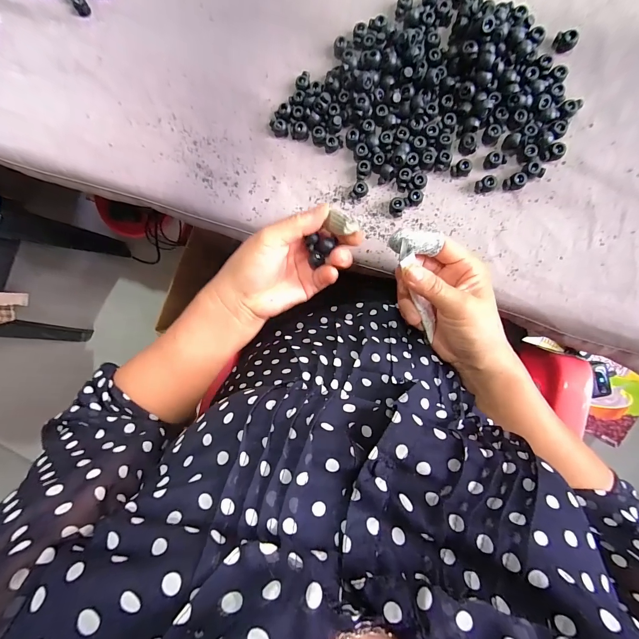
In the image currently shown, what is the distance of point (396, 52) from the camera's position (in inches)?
12.41

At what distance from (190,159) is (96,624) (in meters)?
0.400

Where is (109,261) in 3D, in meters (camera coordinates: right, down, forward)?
(-0.690, -0.191, 1.017)

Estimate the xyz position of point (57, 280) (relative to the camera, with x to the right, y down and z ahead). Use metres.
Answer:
(-0.834, -0.124, 0.983)

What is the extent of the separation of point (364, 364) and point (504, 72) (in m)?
0.318

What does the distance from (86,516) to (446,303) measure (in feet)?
0.928

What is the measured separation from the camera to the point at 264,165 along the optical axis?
0.352 metres

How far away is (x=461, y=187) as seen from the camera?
0.324 meters

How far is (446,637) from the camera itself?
0.132m

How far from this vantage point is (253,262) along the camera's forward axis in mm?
257

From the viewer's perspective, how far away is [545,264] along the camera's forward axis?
1.026 ft

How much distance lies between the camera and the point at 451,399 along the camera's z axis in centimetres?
27.3

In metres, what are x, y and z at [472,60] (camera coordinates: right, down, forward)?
(0.148, -0.250, 0.298)

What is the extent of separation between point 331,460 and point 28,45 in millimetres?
615

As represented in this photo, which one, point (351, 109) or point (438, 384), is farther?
point (351, 109)

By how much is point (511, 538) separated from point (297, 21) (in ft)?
1.645

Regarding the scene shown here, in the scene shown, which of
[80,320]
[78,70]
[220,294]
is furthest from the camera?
[80,320]

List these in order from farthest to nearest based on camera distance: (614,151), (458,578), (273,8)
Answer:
(273,8) → (614,151) → (458,578)

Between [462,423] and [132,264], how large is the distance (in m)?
1.129

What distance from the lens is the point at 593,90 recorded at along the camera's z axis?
0.302 m

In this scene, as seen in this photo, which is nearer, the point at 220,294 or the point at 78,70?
the point at 220,294

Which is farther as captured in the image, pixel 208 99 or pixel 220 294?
pixel 208 99

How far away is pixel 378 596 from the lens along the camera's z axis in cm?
14.2
